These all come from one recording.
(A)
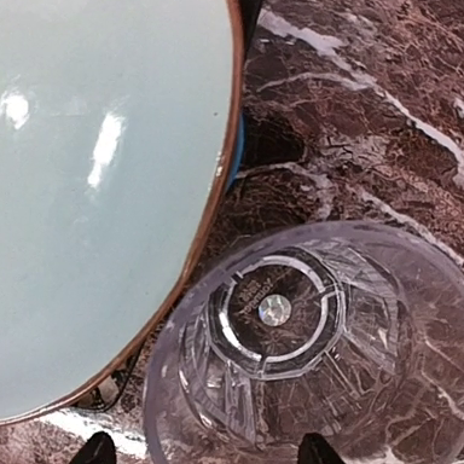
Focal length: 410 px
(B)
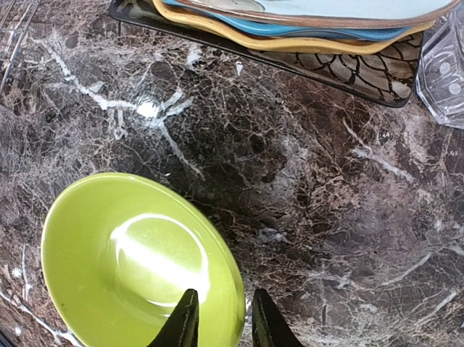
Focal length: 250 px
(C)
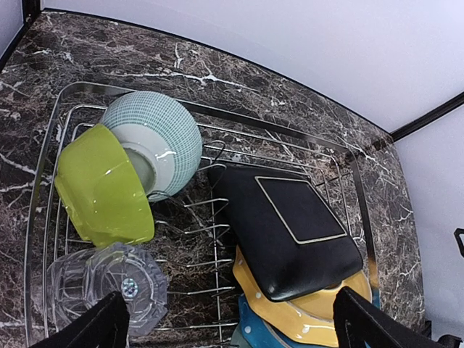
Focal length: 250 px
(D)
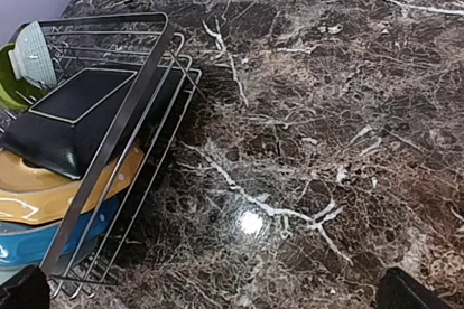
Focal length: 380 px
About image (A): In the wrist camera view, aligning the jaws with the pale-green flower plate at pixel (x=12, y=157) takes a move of 53 mm to the left and 64 mm up.
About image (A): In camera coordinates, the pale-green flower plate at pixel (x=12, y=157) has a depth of 103 mm.
